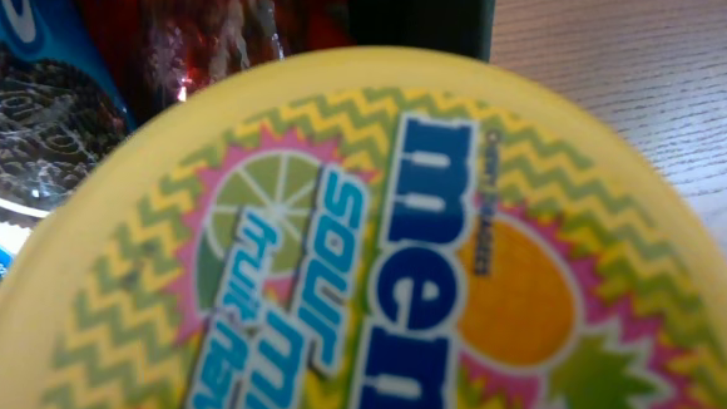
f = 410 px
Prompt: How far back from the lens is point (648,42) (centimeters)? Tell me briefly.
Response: 18.1 cm or so.

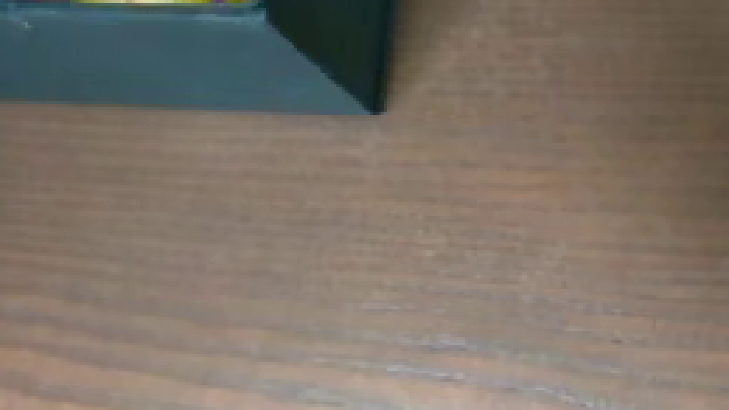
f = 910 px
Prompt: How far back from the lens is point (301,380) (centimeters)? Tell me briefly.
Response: 27.0 cm or so.

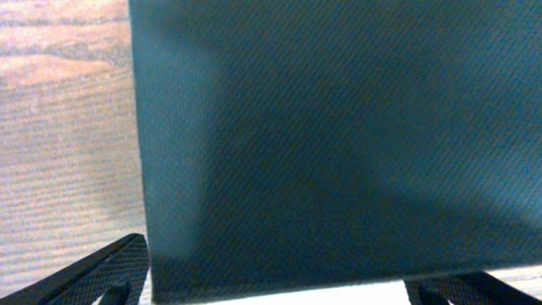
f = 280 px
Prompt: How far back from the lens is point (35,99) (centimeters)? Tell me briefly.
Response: 13.8 cm or so.

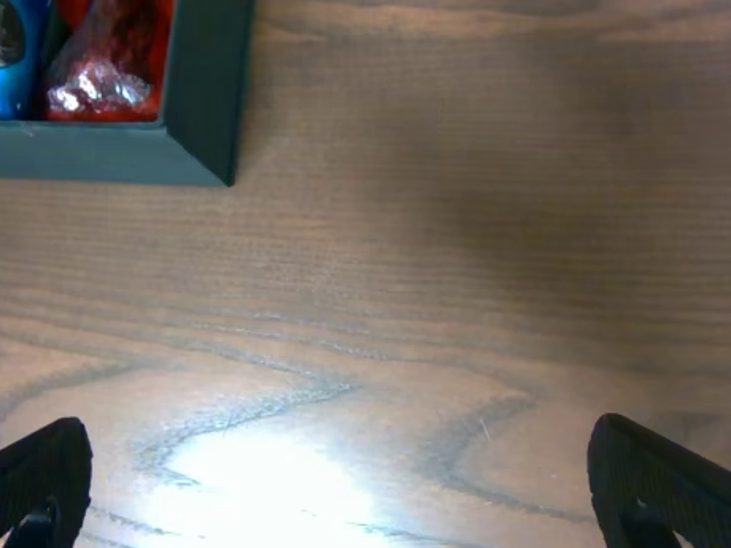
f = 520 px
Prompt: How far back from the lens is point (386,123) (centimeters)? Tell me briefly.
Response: 26.7 cm or so.

